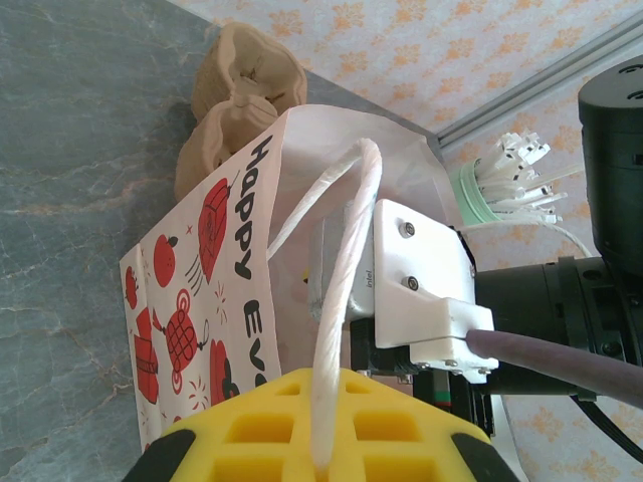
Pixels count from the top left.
Prompt: I need to know which of the surface at (408, 199) and the surface at (504, 132) is farther from the camera.
A. the surface at (504, 132)
B. the surface at (408, 199)
Response: A.

Prompt: What distance separates the surface at (432, 384) from the surface at (504, 132)?
A. 128.0 cm
B. 200.2 cm
C. 81.8 cm
D. 52.3 cm
Response: C.

Prompt: What's the camera depth reading for the surface at (399, 353)?
A. 8.4 cm
B. 13.3 cm
Response: B.

Prompt: Give me the difference in range between the surface at (28, 129) and the surface at (432, 384), the first being farther.
A. 9.4 cm
B. 18.6 cm
Response: B.

Prompt: Checking: how far is the surface at (57, 258) from my camera right now?
A. 32.7 cm
B. 113.0 cm
C. 60.8 cm
Response: A.

